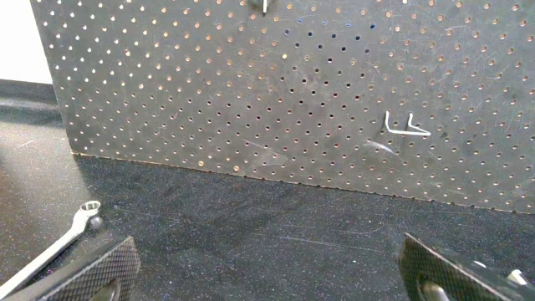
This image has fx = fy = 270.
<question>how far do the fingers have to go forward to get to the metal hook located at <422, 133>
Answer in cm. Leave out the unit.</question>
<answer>24.3</answer>
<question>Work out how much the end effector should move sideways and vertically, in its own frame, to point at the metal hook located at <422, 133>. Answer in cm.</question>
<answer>right: 17.9, down: 5.2</answer>
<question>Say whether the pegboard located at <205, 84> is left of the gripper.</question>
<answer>Yep</answer>
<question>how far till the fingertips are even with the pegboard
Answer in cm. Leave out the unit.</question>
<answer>26.7</answer>
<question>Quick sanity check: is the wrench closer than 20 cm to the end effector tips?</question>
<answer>Nope</answer>
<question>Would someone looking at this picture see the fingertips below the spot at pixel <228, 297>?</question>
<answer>Nope</answer>
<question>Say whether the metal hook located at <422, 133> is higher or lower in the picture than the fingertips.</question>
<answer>Higher</answer>
